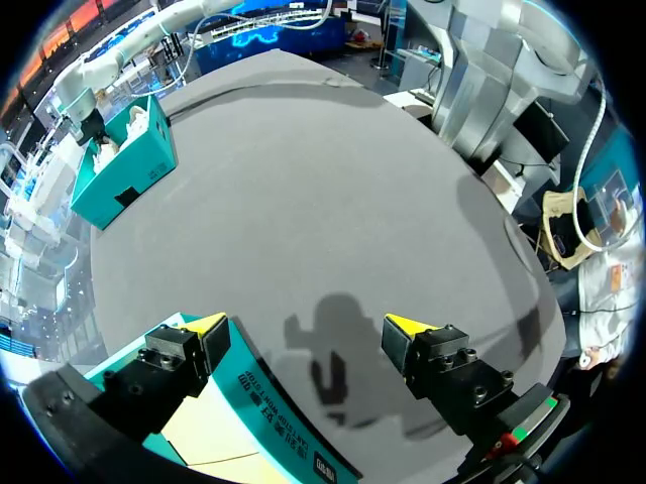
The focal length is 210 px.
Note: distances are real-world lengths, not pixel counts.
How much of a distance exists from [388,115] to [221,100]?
20.55 inches

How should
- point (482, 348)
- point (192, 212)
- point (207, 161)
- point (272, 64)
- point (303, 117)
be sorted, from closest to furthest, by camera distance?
point (482, 348), point (192, 212), point (207, 161), point (303, 117), point (272, 64)

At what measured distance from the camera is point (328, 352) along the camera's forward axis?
28.1cm

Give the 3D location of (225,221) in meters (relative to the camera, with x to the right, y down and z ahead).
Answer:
(-0.165, -0.037, 0.364)

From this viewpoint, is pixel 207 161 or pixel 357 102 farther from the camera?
pixel 357 102

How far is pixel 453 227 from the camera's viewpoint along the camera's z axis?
350mm

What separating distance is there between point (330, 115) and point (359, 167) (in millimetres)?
192

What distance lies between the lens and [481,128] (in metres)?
0.523

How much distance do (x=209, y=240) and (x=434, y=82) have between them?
52.39 inches

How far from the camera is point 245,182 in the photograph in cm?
39.6

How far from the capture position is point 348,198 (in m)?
0.376

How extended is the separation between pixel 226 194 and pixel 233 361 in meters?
0.304

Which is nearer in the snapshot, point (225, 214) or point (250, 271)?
point (250, 271)

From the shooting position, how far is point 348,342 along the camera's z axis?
286 millimetres

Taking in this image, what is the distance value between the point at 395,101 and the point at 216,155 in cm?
90.6

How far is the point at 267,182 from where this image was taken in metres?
0.394

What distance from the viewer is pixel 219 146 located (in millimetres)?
443

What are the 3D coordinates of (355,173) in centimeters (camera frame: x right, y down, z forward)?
(7.7, -13.1, 39.7)

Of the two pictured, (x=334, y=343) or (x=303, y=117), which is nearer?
(x=334, y=343)

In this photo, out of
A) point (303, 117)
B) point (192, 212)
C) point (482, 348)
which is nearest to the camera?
point (482, 348)

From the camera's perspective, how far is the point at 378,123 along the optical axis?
460mm

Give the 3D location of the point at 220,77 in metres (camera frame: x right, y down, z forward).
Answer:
(-0.403, -0.692, 0.632)

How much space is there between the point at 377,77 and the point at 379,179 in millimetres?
2400
